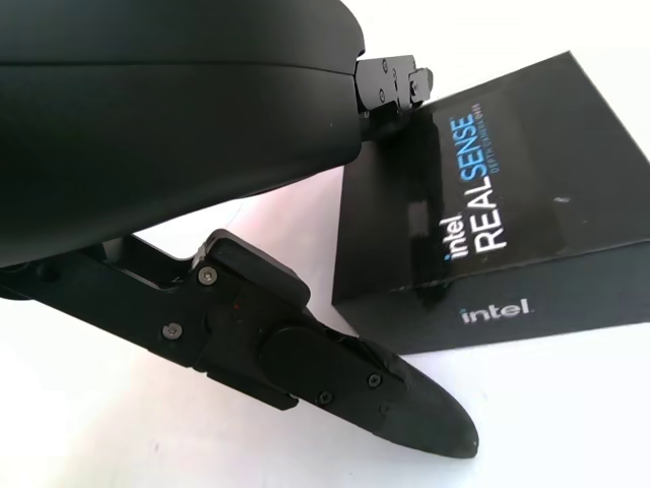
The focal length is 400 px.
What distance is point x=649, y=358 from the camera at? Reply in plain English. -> Looks like 10.7 cm.
